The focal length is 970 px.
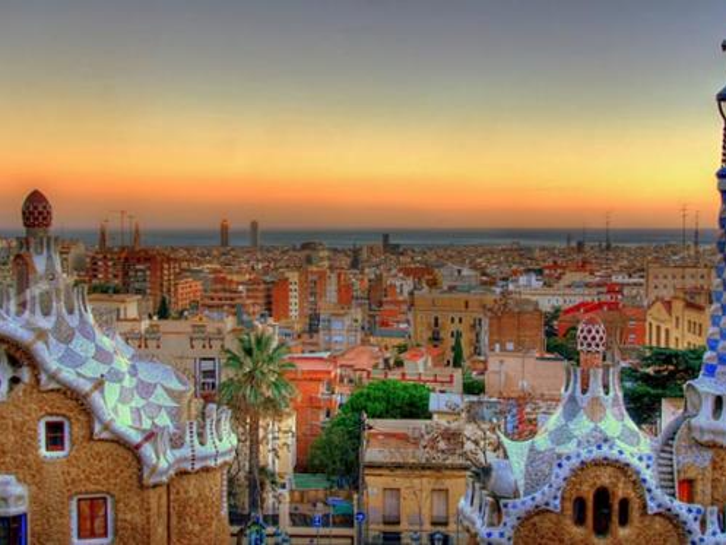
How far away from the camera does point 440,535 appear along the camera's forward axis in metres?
26.1

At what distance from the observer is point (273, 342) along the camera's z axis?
27989 mm

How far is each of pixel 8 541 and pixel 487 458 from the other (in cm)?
1064

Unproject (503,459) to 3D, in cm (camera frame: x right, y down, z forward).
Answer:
(273, 364, 1877)

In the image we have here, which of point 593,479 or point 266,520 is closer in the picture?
point 593,479

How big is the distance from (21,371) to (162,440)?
3.12 m

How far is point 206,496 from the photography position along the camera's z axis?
21040 millimetres

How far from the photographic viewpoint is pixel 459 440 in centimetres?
2787

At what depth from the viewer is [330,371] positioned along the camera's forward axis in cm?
4637

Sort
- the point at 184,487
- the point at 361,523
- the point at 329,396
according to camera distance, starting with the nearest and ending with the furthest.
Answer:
the point at 184,487 → the point at 361,523 → the point at 329,396

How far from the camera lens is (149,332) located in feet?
135

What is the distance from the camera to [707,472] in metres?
18.3

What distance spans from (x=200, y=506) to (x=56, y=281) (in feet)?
18.8

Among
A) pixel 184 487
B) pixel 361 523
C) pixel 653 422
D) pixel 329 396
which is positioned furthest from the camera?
pixel 329 396

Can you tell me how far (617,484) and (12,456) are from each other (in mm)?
11678

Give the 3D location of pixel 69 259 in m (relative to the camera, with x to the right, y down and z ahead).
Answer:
(-8.51, -0.38, 28.34)

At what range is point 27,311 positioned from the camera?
20.4 meters

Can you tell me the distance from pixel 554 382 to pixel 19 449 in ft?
99.8

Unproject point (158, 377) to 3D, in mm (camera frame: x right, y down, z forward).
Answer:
(-4601, 2368, 21934)

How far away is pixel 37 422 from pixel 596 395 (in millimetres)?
10934

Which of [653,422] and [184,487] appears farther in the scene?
[653,422]

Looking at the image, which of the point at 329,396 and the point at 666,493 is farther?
the point at 329,396

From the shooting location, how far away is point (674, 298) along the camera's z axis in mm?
64813
